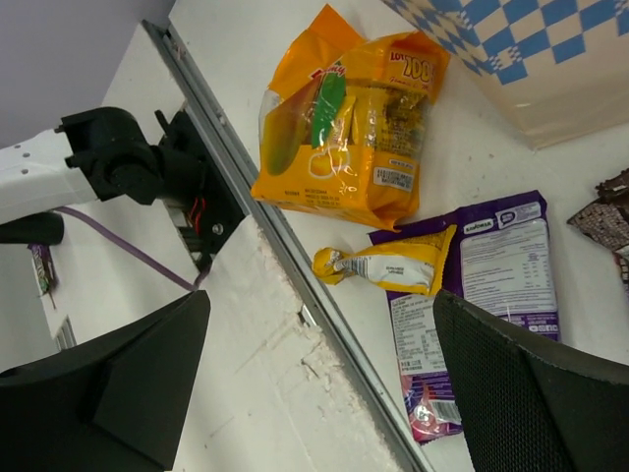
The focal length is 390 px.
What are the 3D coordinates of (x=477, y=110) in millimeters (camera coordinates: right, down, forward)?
(118, -100, 293)

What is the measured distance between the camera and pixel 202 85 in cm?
50.6

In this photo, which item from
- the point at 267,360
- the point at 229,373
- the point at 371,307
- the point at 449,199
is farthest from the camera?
the point at 229,373

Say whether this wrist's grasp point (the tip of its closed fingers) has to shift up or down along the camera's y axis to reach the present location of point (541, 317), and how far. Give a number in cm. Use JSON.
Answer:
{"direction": "down", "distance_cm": 2.8}

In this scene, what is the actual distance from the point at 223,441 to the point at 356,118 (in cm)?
40.5

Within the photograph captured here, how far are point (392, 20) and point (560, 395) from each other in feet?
1.149

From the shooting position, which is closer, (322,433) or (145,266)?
(322,433)

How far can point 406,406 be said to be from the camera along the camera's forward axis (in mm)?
300

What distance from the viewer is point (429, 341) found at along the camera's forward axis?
286 millimetres

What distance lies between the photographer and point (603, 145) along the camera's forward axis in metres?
0.245

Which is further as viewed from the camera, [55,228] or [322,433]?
[55,228]

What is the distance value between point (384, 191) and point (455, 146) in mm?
74

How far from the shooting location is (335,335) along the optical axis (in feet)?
1.210

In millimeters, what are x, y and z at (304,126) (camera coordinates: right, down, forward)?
(-14, -86, 289)

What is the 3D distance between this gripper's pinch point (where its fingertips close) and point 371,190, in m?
0.140

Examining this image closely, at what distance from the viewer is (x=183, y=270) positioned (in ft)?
1.708

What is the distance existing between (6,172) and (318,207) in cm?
28.9

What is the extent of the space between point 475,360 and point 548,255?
0.177m

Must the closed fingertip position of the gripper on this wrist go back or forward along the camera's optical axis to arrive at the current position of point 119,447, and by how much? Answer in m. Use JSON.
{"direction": "back", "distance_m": 0.065}

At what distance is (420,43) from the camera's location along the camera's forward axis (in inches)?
11.01

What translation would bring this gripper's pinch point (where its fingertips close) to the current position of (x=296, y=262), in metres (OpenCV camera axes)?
(-0.026, 0.003, 0.253)

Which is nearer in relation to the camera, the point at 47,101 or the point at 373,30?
the point at 373,30

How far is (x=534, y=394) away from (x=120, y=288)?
2.159ft

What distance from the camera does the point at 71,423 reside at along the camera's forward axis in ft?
0.224

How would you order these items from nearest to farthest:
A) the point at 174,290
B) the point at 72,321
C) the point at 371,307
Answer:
the point at 371,307, the point at 174,290, the point at 72,321

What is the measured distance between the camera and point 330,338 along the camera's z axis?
37.0cm

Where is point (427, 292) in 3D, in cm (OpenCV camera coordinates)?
(7.4, 3.6, 27.4)
